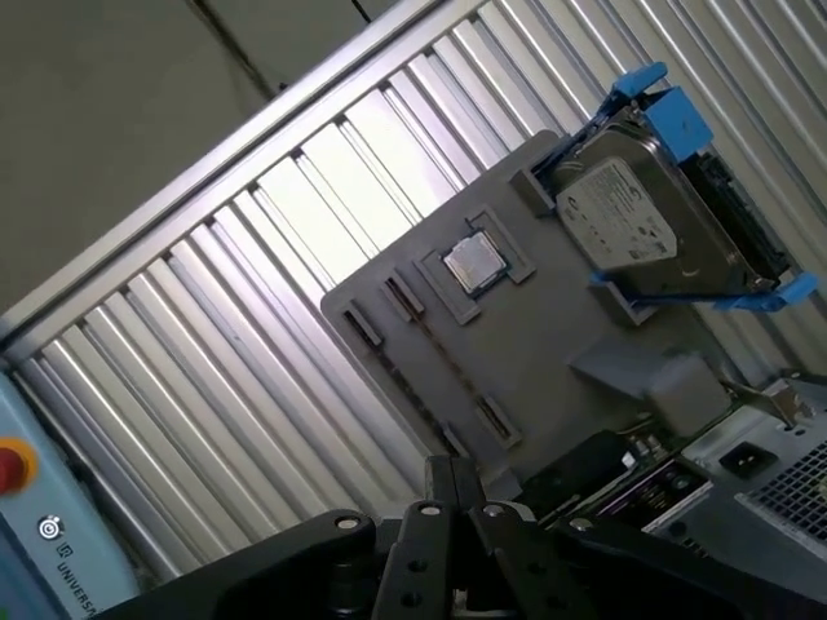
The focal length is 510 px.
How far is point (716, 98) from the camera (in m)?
0.36
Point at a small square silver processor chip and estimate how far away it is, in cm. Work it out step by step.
Location: (474, 261)
Edge pixels: (460, 240), (489, 283)
Size in the image = sqrt((489 - 460)^2 + (283 - 240)^2) = 52 px
Physical size: about 3.5 cm
Depth = focal length * physical size / size in the image = 510 * 3.5 / 52 = 34.3 cm
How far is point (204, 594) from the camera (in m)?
0.08
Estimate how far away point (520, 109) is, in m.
0.36
